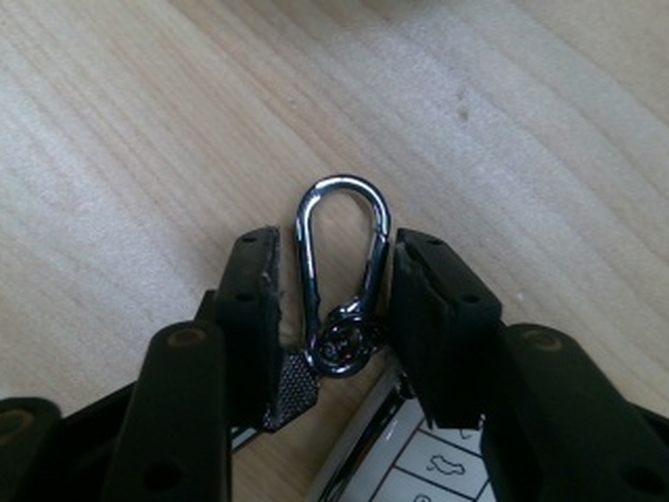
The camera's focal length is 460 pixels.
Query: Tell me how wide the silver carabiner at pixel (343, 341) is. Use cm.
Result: 1.9
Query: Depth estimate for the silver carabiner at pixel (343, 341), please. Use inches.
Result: 3.7
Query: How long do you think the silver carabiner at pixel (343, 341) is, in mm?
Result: 44
